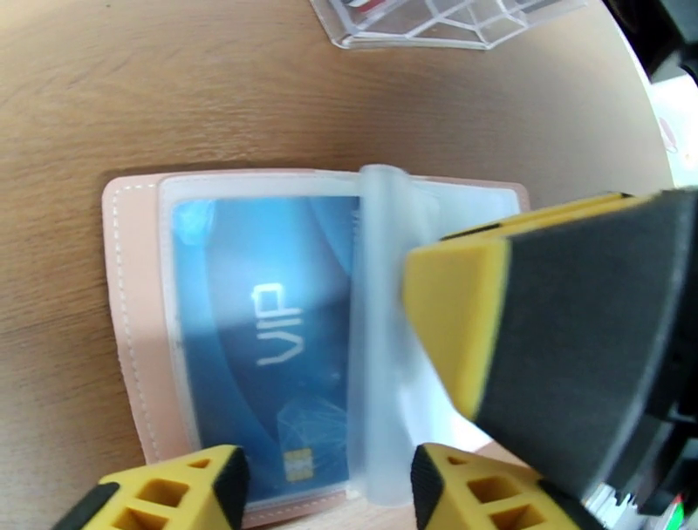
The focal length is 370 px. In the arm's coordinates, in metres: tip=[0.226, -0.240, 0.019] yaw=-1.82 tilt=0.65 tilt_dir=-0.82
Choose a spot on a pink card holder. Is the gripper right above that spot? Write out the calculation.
Pink card holder: pixel (131, 288)
Spot straight below the gripper: (326, 440)
Error right in the picture ≈ -0.054 m
Error up in the picture ≈ 0.044 m
Picture right, in the arm's axes = (cos(yaw), sin(yaw)) = (cos(-1.82), sin(-1.82)) = (-0.247, -0.969)
Picture up, in the arm's axes = (-sin(yaw), cos(yaw)) = (0.969, -0.247)
Move = error right × picture right + error up × picture up = -0.054 × (-0.247, -0.969) + 0.044 × (0.969, -0.247) = (0.056, 0.041) m
Goal = tip + move = (0.226, -0.240) + (0.056, 0.041) = (0.282, -0.199) m
Distance to move = √(0.056² + 0.041²) = 0.069 m
Lined up (within 0.02 m)? 0.069 ≥ 0.02, so no
